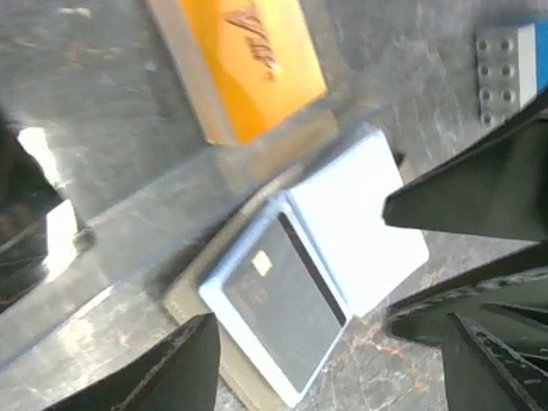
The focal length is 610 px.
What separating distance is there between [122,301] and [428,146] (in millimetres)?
211

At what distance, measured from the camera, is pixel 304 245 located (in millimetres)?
317

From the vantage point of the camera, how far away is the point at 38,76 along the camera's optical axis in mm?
240

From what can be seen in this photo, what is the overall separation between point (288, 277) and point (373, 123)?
10.5cm

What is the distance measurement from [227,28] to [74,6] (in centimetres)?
5.7

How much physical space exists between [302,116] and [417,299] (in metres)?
0.142

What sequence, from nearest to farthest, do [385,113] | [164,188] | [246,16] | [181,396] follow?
[181,396] < [246,16] < [164,188] < [385,113]

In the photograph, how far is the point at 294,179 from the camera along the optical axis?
320 mm

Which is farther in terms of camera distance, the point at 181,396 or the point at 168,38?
the point at 168,38

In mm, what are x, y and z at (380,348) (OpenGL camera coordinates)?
(70, -94, -386)

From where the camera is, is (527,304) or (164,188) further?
(164,188)

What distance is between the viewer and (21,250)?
213mm

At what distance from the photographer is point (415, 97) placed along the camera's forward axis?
364 mm

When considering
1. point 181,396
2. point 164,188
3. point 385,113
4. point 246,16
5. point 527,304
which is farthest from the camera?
point 385,113

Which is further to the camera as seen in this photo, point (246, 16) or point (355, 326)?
point (355, 326)

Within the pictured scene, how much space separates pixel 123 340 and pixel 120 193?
67 mm

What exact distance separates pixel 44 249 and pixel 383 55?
8.40 inches

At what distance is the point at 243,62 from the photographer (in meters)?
0.259

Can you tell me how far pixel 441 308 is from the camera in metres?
0.198

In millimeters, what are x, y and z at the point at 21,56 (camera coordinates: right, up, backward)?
(-91, 54, -235)

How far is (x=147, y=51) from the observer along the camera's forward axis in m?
0.263

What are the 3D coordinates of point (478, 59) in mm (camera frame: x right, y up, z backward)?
(134, 95, -390)

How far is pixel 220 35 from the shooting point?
251mm
